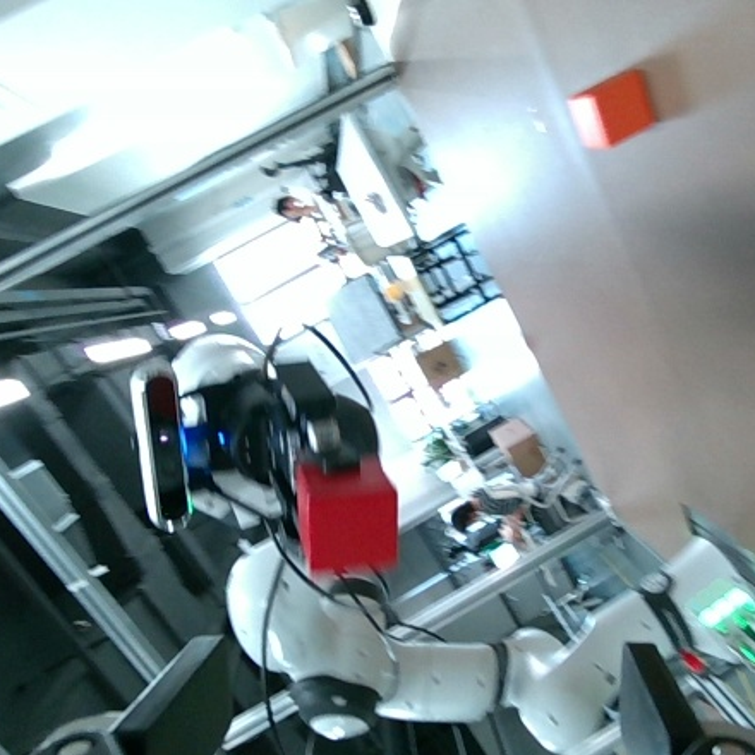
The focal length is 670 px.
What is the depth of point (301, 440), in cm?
42.0
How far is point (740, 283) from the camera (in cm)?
59.0
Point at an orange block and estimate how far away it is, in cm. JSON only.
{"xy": [615, 110], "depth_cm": 56.7}
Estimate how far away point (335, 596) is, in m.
0.741
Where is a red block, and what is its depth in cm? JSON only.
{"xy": [347, 510], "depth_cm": 38.8}
